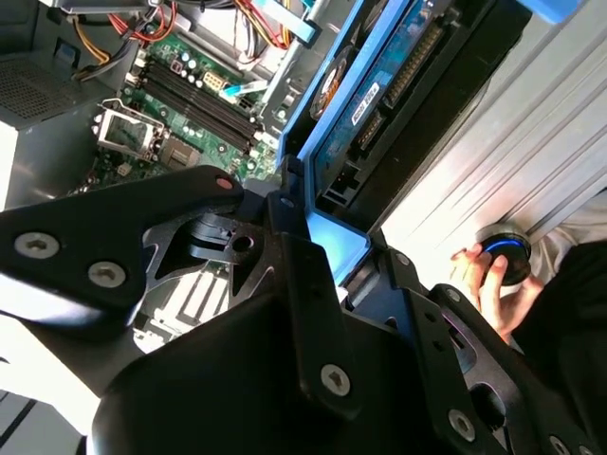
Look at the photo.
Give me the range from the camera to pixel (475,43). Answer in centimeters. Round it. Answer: 10 centimetres
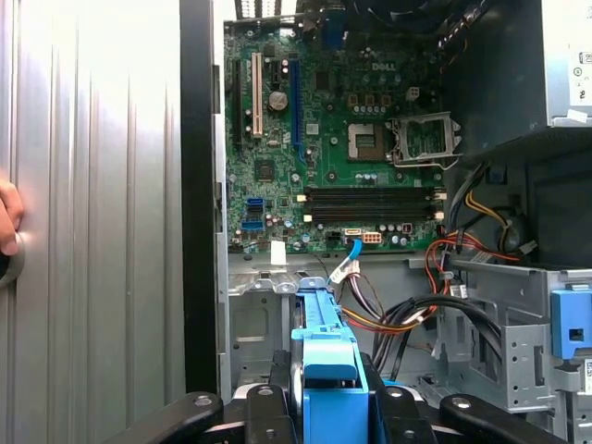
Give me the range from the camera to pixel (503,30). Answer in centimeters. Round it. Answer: 31 centimetres
